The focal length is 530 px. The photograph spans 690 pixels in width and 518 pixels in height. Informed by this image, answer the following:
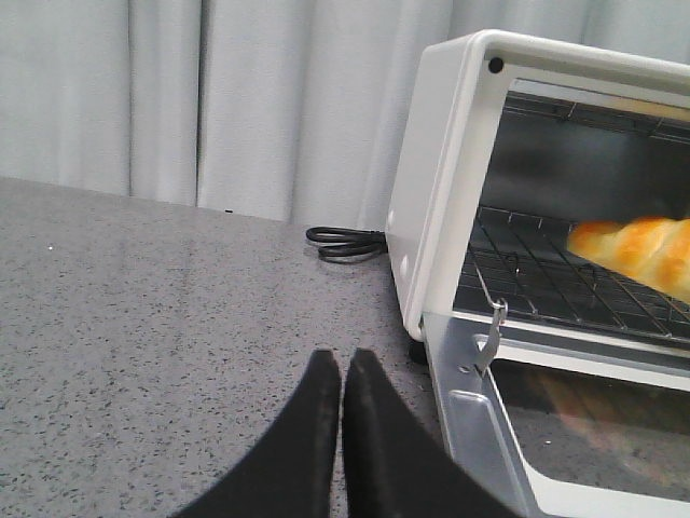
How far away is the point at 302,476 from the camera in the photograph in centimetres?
6.5

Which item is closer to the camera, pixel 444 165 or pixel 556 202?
pixel 444 165

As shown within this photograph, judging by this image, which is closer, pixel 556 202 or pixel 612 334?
pixel 612 334

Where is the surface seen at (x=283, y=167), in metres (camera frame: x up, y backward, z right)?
(0.073, -0.577, -0.069)

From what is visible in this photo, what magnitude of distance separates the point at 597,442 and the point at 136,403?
242 mm

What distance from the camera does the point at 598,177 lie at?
1.541 feet

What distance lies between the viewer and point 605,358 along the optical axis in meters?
0.301

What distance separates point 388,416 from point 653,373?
0.276 m

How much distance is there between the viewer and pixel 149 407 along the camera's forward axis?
0.262m

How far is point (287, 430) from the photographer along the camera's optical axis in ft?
0.251

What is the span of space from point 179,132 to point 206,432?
0.384 metres

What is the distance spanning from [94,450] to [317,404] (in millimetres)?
190

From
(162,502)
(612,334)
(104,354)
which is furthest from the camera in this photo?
(612,334)

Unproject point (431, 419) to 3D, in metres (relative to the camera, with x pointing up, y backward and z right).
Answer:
(-0.100, -0.288, 0.047)

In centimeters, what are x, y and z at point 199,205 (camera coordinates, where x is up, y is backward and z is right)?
(3.3, -58.9, -16.2)

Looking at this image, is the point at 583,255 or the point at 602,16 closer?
the point at 583,255

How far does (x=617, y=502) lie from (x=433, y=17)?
46.4 cm

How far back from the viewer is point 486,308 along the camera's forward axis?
0.340 m

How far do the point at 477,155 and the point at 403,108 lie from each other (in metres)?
0.291

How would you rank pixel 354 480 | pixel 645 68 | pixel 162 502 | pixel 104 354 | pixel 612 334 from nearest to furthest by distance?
pixel 354 480, pixel 162 502, pixel 645 68, pixel 104 354, pixel 612 334

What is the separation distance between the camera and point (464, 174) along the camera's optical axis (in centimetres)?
28.8

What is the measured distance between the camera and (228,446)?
244 millimetres

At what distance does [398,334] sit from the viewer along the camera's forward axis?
1.236 feet
